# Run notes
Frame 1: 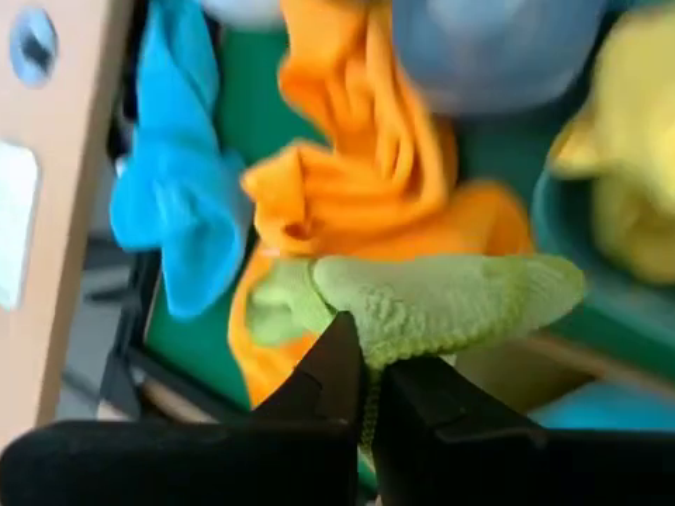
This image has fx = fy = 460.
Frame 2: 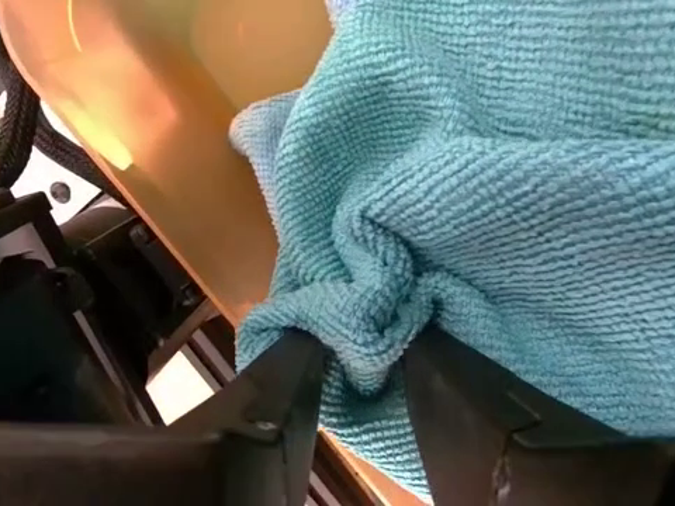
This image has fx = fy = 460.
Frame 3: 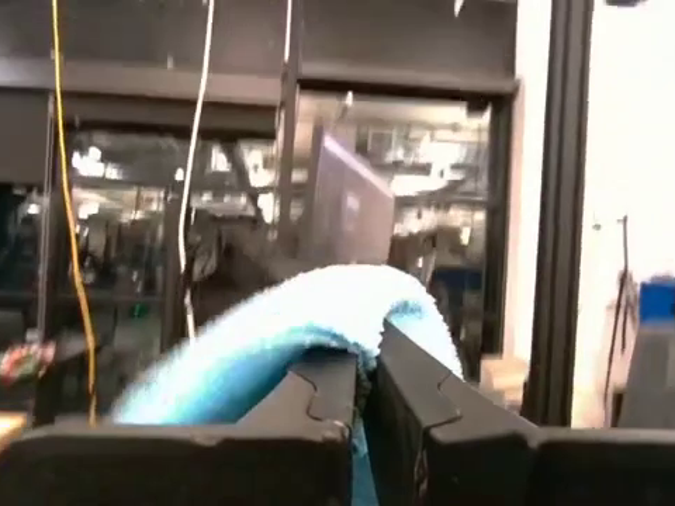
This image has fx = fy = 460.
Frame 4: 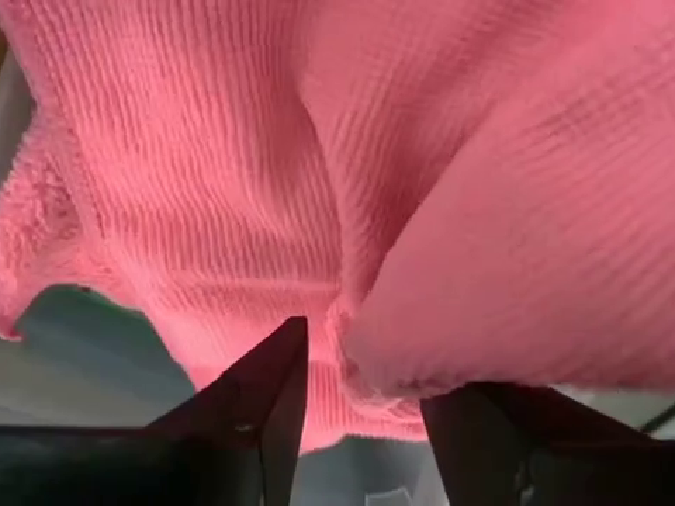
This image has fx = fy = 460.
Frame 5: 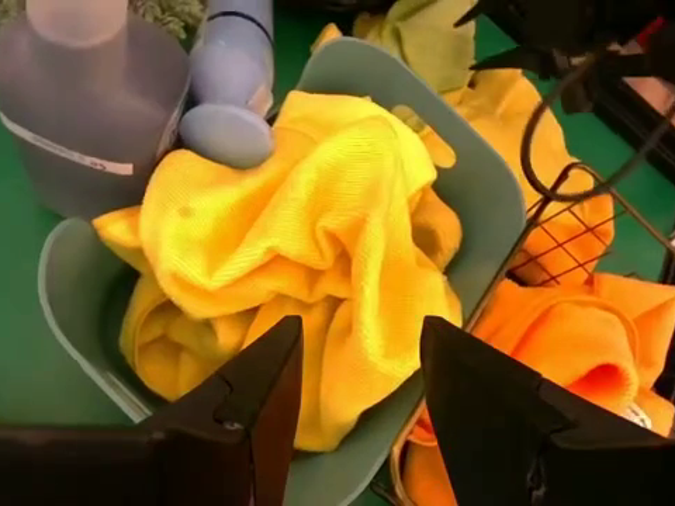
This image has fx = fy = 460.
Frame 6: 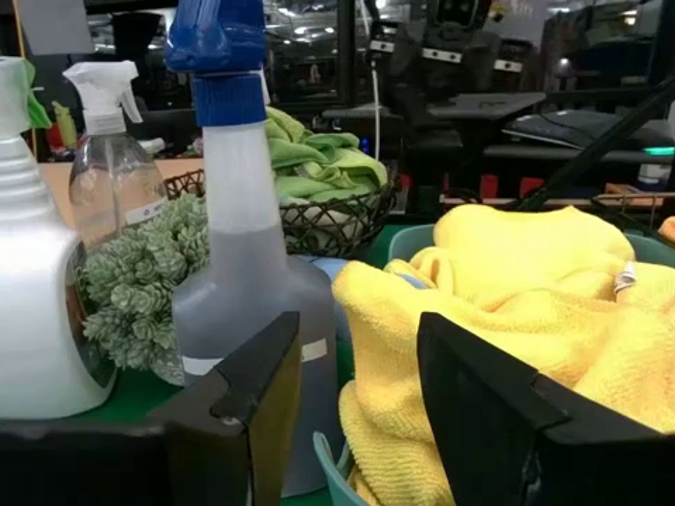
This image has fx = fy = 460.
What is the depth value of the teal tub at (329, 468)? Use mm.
176

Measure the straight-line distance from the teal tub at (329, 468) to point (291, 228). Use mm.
345

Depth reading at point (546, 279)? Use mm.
264

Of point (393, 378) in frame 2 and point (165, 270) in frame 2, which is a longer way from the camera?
point (165, 270) in frame 2

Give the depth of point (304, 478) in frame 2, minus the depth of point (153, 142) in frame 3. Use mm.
-3114

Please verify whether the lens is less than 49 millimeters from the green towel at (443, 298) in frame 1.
No

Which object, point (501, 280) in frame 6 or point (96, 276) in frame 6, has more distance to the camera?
point (96, 276) in frame 6

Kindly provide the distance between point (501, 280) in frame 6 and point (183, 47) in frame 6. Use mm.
194

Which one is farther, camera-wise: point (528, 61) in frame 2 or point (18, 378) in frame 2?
point (528, 61) in frame 2

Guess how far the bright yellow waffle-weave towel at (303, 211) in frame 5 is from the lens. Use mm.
234

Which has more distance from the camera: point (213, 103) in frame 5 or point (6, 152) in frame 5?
point (6, 152) in frame 5

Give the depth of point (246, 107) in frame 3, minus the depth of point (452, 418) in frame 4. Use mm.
3175

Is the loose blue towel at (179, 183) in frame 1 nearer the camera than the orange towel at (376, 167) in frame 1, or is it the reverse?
orange towel

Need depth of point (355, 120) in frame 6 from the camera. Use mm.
1162

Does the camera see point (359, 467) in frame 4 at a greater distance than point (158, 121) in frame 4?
Yes

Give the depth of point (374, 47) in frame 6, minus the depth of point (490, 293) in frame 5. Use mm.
268

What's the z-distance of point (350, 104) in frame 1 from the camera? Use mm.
323

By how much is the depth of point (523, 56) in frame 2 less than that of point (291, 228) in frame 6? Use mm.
406

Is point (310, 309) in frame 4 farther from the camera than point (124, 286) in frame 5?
No

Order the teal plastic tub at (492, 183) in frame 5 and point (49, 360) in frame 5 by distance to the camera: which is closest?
point (49, 360) in frame 5

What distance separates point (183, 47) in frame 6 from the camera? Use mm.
184

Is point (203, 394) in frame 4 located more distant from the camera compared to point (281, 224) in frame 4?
No

